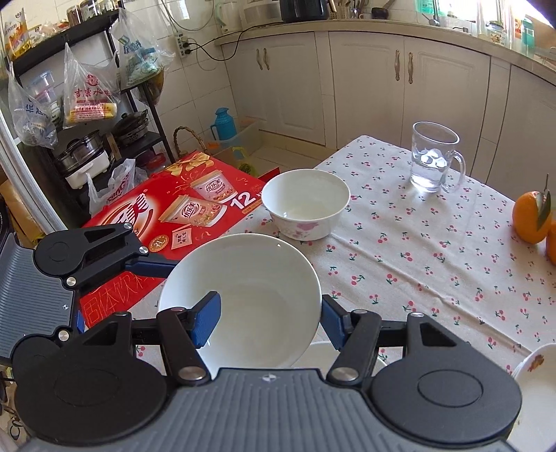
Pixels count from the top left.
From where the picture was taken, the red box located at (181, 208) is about 48.0 cm away.
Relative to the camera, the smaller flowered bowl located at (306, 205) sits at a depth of 36.8 cm.
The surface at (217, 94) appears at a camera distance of 159.2 cm.
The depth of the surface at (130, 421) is 3.7 cm.
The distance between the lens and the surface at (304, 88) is 125.2 cm.
